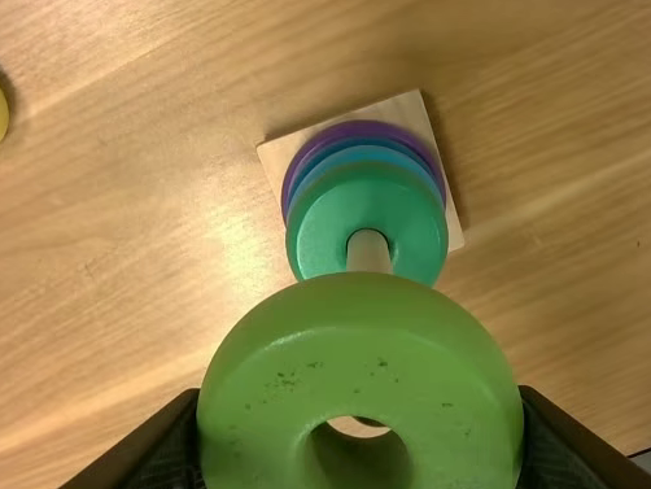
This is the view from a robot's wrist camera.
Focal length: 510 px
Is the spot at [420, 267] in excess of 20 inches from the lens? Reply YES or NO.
NO
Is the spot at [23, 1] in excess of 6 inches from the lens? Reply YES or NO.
YES
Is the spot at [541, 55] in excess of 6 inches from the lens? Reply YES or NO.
YES
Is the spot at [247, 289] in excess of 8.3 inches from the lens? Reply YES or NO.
YES
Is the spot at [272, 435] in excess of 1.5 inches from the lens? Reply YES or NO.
YES
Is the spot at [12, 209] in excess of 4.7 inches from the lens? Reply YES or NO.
YES
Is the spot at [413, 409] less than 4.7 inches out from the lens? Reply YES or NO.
YES
